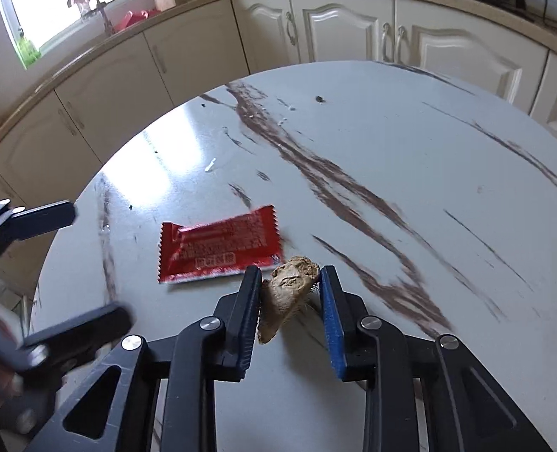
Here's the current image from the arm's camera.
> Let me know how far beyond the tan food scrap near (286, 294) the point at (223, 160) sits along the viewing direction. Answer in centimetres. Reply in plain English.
9.6 centimetres behind.
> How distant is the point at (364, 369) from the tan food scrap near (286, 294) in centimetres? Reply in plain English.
It's about 5.5 centimetres.
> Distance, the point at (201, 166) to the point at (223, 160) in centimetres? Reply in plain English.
Best guess: 2.1 centimetres.
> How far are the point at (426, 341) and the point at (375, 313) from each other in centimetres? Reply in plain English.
Around 5.2 centimetres, point to point.
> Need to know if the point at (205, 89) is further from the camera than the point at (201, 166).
yes
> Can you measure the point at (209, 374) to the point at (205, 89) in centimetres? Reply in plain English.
They're about 134.9 centimetres apart.
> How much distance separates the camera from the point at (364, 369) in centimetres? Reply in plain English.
Around 6.9 centimetres.
